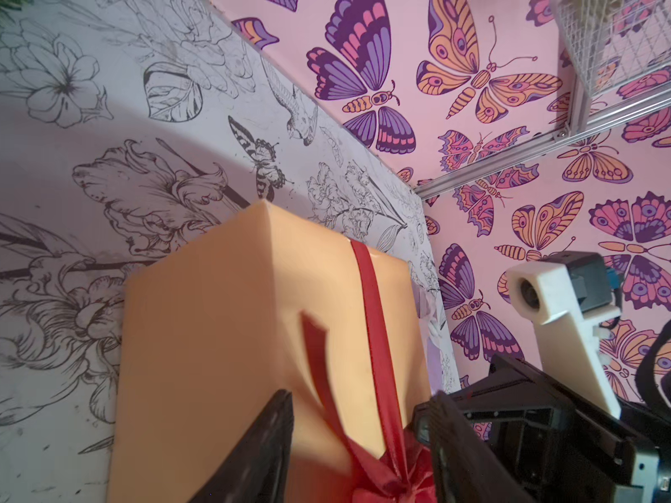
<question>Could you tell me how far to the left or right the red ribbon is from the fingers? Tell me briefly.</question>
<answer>That's 0.015m to the right.</answer>
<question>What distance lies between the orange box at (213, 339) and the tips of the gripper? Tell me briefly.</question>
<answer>0.081m, roughly.</answer>
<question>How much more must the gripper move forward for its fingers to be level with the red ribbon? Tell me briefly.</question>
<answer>The red ribbon is 0.011m ahead.</answer>
